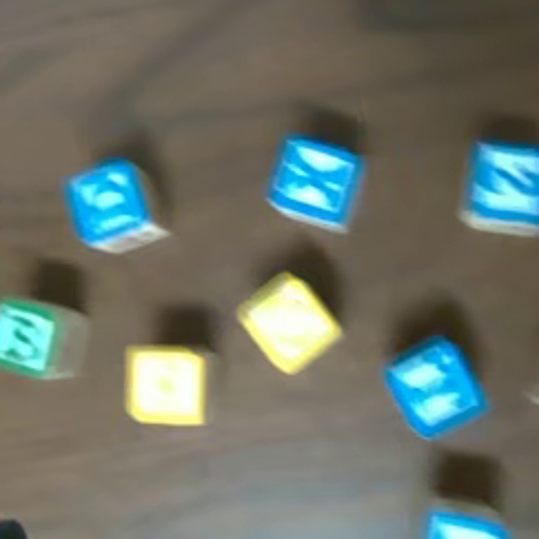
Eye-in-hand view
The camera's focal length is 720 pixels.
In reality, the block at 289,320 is 3.1 centimeters wide.
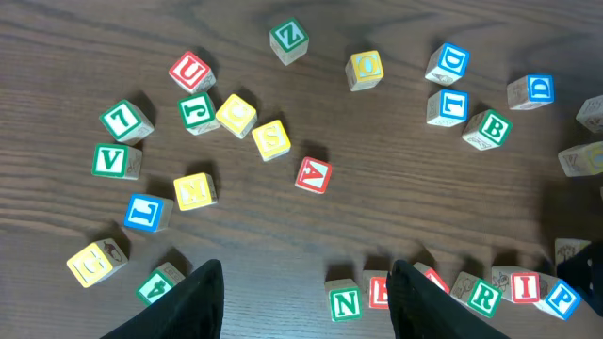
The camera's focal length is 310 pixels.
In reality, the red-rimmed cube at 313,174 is 3.1 centimeters wide.
